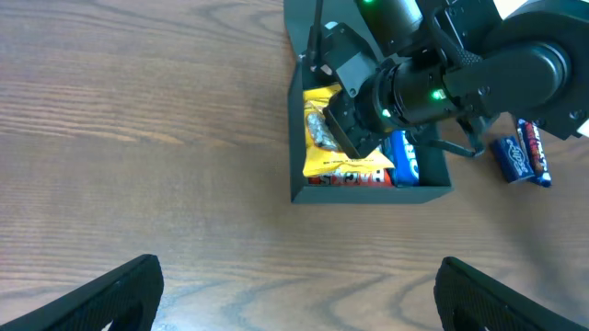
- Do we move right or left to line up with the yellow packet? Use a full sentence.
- With the gripper as reference, the yellow packet sits to the right.
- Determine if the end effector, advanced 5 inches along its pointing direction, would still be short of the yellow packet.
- Yes.
